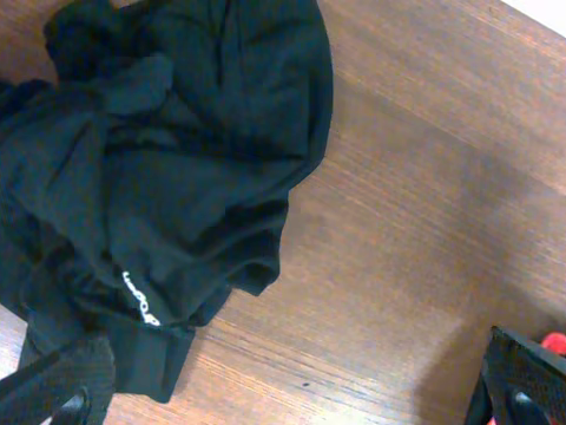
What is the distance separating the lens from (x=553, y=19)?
14.26 inches

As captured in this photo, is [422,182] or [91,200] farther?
[422,182]

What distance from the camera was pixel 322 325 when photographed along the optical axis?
34.3 cm

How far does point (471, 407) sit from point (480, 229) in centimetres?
16.8

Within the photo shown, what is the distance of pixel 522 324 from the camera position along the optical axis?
0.356m

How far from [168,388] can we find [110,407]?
0.056 m

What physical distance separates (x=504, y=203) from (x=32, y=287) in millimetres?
403

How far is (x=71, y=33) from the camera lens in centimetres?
32.1

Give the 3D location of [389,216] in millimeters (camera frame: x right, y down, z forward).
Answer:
(100, 4, 352)

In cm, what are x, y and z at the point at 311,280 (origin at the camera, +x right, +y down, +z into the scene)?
(2.6, 6.1, 34.4)

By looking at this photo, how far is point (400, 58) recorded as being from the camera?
36.0 cm

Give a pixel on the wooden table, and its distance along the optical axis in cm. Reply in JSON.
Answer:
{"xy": [454, 201], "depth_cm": 35.7}

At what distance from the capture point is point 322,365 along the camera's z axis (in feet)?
1.119

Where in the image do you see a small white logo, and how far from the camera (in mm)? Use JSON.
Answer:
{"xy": [140, 298], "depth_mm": 277}

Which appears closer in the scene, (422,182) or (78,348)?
(78,348)

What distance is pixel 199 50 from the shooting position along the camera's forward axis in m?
0.321

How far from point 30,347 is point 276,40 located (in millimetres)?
304

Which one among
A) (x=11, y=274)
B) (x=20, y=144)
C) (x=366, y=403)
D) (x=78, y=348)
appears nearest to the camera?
(x=78, y=348)

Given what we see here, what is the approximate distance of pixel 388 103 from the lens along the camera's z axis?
35.7cm
